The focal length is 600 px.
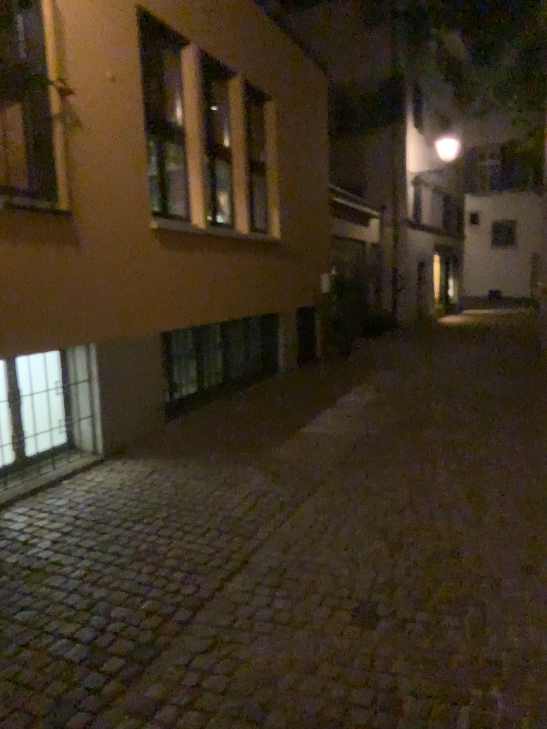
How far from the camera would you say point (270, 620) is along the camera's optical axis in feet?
8.97

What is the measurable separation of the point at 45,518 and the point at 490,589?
108 inches

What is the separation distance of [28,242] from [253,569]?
2832mm

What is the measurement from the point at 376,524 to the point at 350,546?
0.36 m

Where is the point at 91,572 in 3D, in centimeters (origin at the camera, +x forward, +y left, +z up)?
(324, 98, -117)

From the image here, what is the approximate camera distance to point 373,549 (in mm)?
3379

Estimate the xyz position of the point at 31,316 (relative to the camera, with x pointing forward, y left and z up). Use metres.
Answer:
(4.41, 1.79, 0.30)

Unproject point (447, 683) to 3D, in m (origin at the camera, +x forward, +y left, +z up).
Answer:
(2.24, -0.66, -1.23)

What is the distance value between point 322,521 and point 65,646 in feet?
5.69

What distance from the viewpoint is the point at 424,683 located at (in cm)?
225

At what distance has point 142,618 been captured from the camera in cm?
282

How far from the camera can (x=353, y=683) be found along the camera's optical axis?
2281mm

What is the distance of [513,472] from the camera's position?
445 cm

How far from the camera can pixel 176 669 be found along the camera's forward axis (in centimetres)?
245

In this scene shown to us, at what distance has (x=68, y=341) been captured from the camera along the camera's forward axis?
189 inches

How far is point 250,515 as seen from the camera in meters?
3.94
